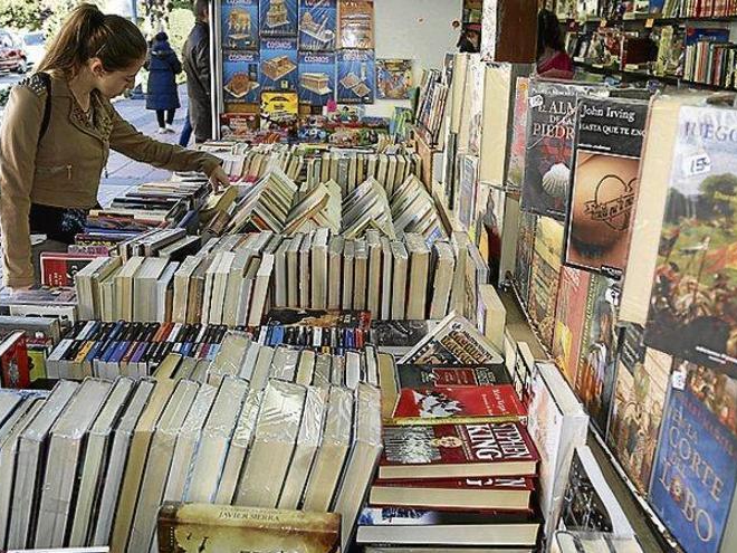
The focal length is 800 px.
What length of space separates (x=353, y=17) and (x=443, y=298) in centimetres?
387

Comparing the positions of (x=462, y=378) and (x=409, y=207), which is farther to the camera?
(x=409, y=207)

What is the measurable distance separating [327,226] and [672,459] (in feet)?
6.53

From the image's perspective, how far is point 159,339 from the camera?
180 centimetres

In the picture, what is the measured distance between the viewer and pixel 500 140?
178cm

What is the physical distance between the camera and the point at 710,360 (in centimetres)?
79

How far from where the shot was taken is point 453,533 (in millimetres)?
1262

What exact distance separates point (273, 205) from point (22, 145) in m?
0.97

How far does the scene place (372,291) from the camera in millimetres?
2179

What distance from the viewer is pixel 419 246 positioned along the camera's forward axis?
224 cm

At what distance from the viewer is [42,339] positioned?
1.77 meters

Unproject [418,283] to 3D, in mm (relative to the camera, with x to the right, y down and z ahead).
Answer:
(134, 18, 2167)

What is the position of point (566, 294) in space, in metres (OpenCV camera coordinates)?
(0.35, 0.03, 1.44)

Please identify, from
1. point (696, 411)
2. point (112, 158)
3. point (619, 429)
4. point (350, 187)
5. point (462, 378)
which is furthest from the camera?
point (112, 158)

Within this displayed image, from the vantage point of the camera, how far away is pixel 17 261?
222 cm

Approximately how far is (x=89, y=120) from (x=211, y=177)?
543 mm

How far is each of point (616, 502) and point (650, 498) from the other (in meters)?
0.06

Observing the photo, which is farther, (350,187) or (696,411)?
(350,187)

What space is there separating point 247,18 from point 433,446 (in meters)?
4.69

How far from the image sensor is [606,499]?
3.46ft

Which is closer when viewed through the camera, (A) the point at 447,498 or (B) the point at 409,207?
(A) the point at 447,498

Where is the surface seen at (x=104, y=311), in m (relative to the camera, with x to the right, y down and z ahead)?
(-0.66, 0.09, 1.97)

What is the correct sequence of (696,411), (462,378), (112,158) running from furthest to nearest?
(112,158), (462,378), (696,411)
